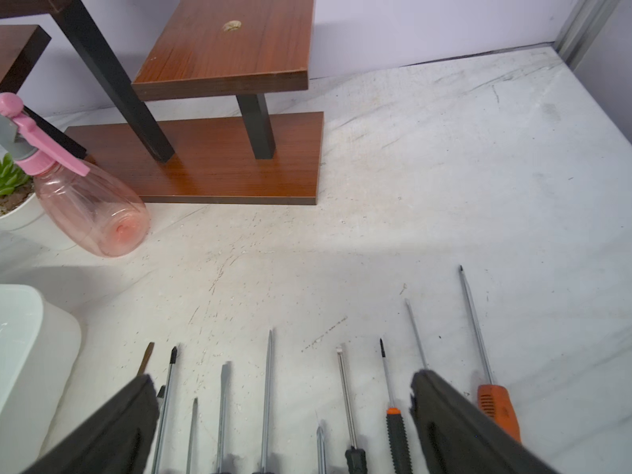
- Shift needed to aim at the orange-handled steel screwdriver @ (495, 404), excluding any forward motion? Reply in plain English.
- Move the gripper 15.7 centimeters right and 10.6 centimeters down.
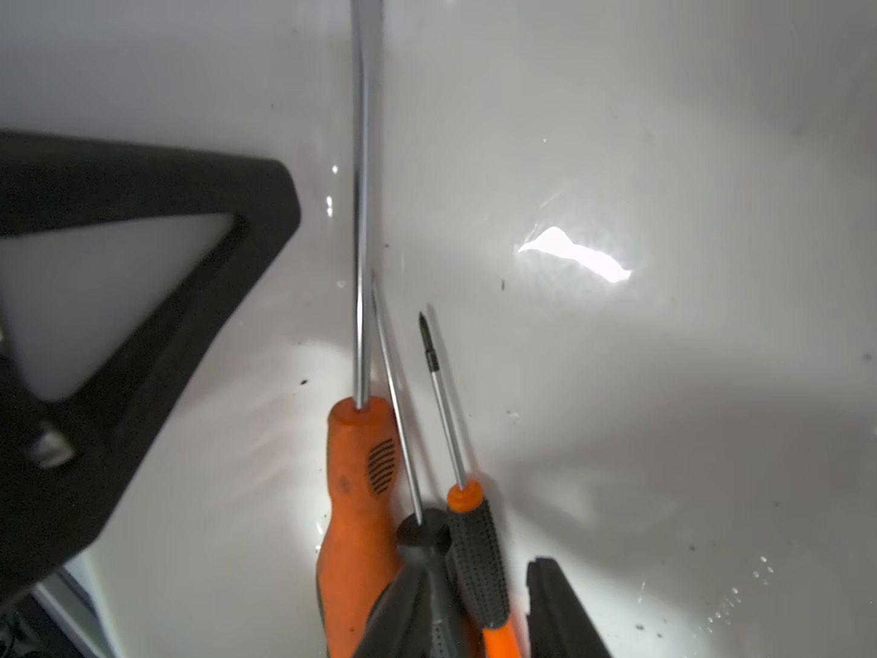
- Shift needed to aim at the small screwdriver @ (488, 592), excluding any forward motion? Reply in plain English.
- Move the gripper 0.3 centimeters right and 2.8 centimeters down.
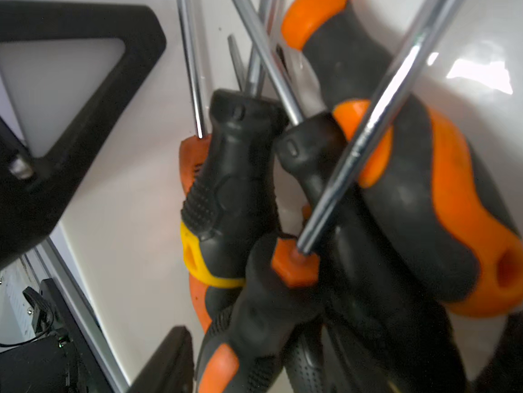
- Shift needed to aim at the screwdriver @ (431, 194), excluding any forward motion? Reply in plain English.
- Move the gripper 3.6 centimeters right and 5.5 centimeters up.
